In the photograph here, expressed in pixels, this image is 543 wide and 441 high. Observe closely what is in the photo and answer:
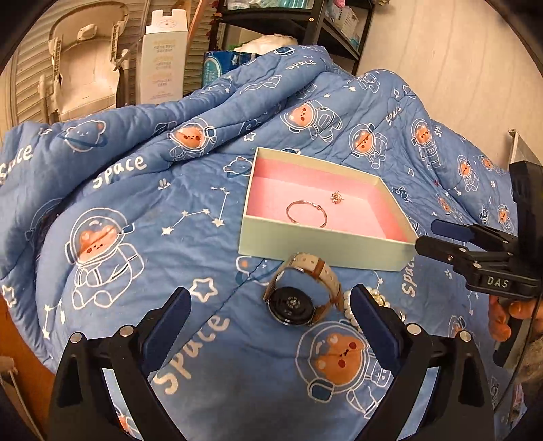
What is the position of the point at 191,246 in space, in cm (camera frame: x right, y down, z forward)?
(-7.4, 1.7, 18.3)

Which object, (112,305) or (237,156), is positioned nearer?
(112,305)

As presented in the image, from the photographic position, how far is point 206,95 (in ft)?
1.02

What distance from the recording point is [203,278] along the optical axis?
0.16 m

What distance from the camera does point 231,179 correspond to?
10.99 inches

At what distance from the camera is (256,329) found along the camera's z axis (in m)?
0.14

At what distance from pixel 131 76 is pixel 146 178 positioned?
1.12 meters

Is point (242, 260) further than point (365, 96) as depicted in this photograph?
No

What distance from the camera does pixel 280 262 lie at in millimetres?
200

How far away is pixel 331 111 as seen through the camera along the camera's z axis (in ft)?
1.06

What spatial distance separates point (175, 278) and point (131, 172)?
0.15 metres

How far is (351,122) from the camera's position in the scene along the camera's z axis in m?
0.35

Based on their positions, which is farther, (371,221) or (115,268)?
(371,221)

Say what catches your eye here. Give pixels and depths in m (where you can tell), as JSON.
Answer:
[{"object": "thin bangle", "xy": [306, 212]}, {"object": "cream plastic seat", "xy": [85, 64]}, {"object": "blue quilt", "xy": [142, 210], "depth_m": 0.192}, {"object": "watch", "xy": [299, 299], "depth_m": 0.173}, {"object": "dark shelf rack", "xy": [305, 30]}, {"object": "shallow pale green box", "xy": [322, 243], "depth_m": 0.183}]

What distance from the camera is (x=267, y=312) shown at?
0.519 feet

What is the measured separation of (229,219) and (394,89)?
46.7 centimetres

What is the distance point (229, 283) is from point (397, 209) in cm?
22.7

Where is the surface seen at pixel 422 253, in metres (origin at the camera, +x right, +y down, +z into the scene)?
(0.138, 0.023, 0.153)
